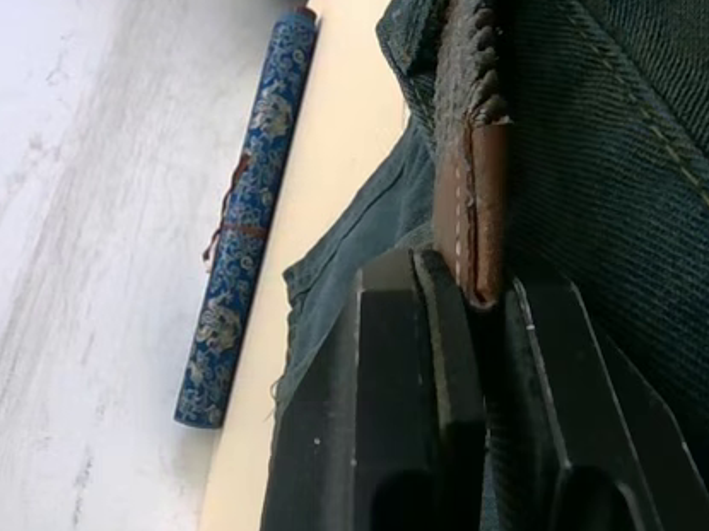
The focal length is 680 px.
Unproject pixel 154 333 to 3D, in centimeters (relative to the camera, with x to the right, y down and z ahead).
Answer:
(-19.5, 6.5, 67.0)

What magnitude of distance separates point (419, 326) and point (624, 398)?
0.070 ft

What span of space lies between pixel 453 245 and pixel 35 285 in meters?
0.654

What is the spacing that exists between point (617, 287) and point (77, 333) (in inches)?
25.17

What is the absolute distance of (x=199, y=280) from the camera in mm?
709

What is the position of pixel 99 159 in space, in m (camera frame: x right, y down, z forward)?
(-0.273, -0.114, 0.739)

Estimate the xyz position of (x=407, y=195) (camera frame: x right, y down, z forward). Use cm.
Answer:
(2.3, -3.2, 30.6)

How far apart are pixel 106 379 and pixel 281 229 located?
0.706ft

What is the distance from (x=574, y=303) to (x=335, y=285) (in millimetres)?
311

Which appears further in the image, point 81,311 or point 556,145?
point 81,311

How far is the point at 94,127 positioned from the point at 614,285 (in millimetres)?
760

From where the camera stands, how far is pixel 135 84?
79.5 cm

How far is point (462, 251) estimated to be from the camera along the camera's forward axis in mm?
82

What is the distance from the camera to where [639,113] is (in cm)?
8.9

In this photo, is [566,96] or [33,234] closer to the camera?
[566,96]

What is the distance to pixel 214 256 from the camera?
63.1cm

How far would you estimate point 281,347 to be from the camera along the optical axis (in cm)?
49.1

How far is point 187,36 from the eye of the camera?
84.8cm

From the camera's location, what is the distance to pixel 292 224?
1.848 feet

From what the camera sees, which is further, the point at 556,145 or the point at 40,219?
the point at 40,219

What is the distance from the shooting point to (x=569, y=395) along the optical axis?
6.3 cm
